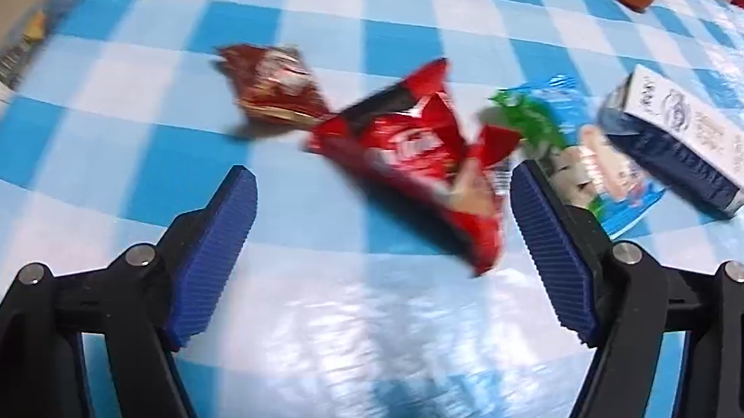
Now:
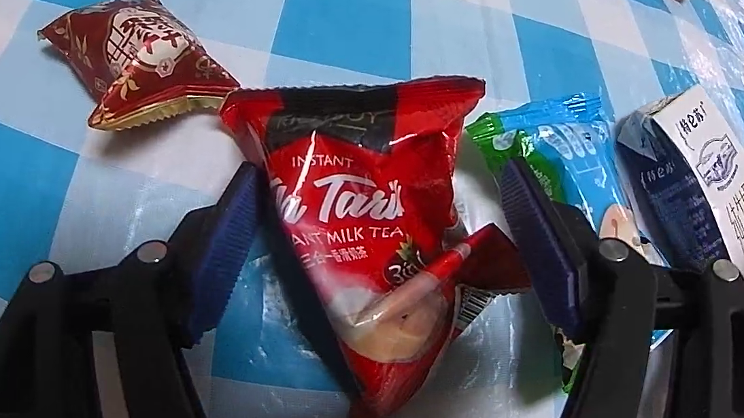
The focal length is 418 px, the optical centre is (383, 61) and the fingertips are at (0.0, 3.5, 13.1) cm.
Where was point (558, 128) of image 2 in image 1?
[545, 91]
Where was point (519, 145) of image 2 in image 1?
[522, 102]
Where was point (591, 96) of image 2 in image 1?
[568, 76]
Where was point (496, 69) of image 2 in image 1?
[503, 71]
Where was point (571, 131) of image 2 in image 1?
[555, 92]
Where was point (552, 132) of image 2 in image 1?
[542, 92]
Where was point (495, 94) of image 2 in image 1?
[504, 84]
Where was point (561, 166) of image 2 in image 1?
[547, 107]
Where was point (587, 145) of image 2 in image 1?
[566, 97]
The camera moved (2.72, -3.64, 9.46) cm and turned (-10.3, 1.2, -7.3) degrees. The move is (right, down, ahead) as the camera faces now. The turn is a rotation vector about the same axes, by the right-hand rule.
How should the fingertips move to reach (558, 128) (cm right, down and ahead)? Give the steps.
Match in image 1: (545, 91)
Lens distortion: small
Corrected for the turn = (545, 91) rotated by (10.3, -1.2, 7.3) degrees = (535, 36)
Shift in y = 36 - 128 = -92 px
Pixels from centre = 36 - 61 = -25 px
Depth = (focal length * move down - pixels from centre * move ahead) / shift = (418 * (-3.64) - (-25) * 9.46) / (-92) = (-1521.52 - (-236.5)) / (-92) = -1285.02 / (-92) = 14.0 cm
Right of the camera: about 6.2 cm
Down from the camera: about 2.4 cm
From the fingertips = (right, down, depth) - fingertips = (6.2, 2.4, 14.0) - (0.0, 3.5, 13.1) = (6.2, -1.1, 0.9) cm
If I closed now, would that point be between the fingertips? no
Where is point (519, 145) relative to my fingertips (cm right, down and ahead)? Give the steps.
Match in image 1: (522, 102)
Lens distortion: small
Corrected for the turn = (522, 102) rotated by (10.3, -1.2, 7.3) degrees = (510, 43)
Shift in y = 43 - 145 = -102 px
Pixels from centre = 43 - 61 = -18 px
Depth = (focal length * move down - pixels from centre * move ahead) / shift = (418 * (-3.64) - (-18) * 9.46) / (-102) = (-1521.52 - (-170.28)) / (-102) = -1351.24 / (-102) = 13.2 cm
Right of the camera: about 4.5 cm
Down from the camera: about 2.8 cm
From the fingertips = (right, down, depth) - fingertips = (4.5, 2.8, 13.2) - (0.0, 3.5, 13.1) = (4.5, -0.7, 0.1) cm
If I closed now, would that point be between the fingertips? maybe
